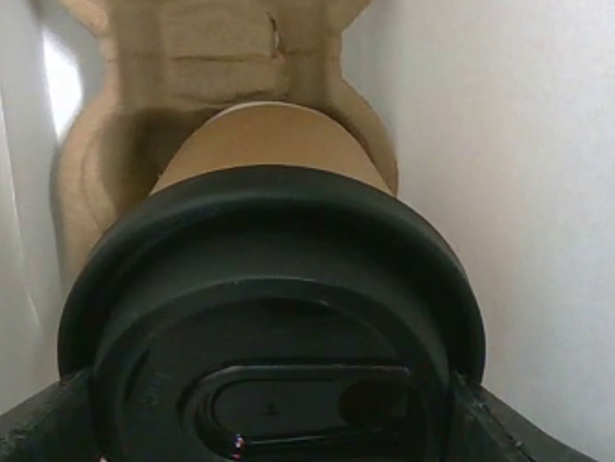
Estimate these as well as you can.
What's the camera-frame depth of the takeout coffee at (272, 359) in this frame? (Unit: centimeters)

Maybe 13.0 cm.

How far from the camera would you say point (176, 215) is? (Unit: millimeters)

130 mm.

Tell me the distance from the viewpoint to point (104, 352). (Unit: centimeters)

I'd say 12.9 cm.

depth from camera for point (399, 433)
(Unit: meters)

Depth: 0.138 m.

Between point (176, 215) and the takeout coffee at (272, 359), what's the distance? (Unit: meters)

Roughly 0.031 m in a straight line.

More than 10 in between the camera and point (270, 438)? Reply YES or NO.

NO

